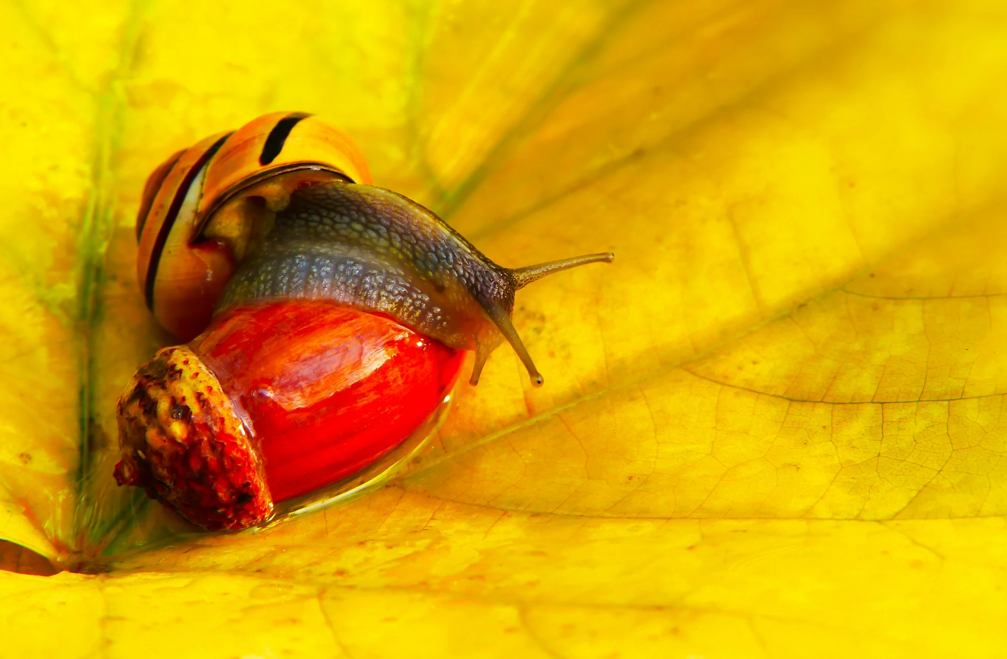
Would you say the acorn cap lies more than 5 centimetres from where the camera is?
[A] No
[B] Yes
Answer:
B
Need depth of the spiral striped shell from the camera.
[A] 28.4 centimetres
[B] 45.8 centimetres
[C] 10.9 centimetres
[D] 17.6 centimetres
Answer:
C
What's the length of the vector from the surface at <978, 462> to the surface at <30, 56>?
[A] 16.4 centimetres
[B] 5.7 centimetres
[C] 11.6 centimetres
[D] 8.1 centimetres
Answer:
D
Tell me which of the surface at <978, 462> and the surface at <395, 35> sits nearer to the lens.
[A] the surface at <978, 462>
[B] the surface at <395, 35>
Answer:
A
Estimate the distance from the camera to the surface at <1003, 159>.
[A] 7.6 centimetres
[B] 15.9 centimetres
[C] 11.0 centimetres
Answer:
C
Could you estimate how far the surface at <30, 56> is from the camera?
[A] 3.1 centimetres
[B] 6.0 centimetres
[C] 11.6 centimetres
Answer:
C
